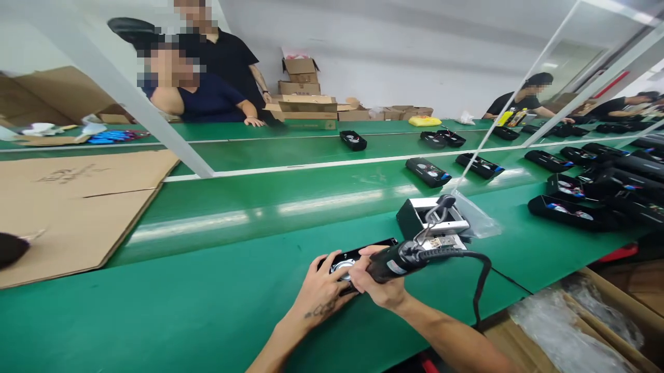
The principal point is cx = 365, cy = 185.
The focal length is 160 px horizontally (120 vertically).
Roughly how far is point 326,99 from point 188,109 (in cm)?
99.8

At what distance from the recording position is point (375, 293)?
0.215 metres

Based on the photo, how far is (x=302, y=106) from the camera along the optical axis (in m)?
0.960

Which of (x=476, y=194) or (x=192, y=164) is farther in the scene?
(x=476, y=194)

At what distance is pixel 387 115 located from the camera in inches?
114.94

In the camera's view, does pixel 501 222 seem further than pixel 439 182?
No

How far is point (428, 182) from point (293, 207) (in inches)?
23.47

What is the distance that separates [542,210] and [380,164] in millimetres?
681

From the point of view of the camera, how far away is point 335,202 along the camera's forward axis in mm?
626

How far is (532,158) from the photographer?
3.473 ft

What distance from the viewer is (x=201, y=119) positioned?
116.6cm

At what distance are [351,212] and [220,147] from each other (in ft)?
3.332

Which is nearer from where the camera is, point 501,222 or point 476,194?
point 501,222

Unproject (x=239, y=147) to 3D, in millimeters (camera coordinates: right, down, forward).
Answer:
(-763, -308, 990)

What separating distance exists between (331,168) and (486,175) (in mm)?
811

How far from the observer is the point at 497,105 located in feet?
6.149

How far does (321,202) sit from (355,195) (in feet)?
0.460

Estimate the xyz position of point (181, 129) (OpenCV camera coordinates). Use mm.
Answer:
(-1316, -543, 1168)

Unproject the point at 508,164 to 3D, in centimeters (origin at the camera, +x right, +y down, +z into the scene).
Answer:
(98.8, -19.7, 112.0)

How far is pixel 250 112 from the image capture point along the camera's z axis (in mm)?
1207

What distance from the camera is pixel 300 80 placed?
7.038ft
